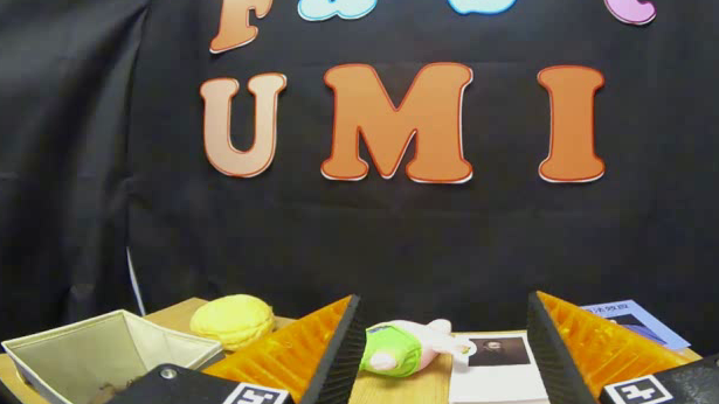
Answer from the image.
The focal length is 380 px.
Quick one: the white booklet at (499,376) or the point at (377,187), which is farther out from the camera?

the point at (377,187)

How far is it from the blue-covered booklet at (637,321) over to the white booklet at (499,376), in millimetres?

approximately 255 millimetres

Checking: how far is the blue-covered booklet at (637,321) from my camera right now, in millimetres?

approximately 491 millimetres

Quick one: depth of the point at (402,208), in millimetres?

approximately 879 millimetres

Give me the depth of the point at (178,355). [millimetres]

approximately 405 millimetres

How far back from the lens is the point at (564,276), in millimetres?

approximately 776 millimetres

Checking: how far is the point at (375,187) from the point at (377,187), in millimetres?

approximately 3 millimetres

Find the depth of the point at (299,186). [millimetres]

approximately 953 millimetres

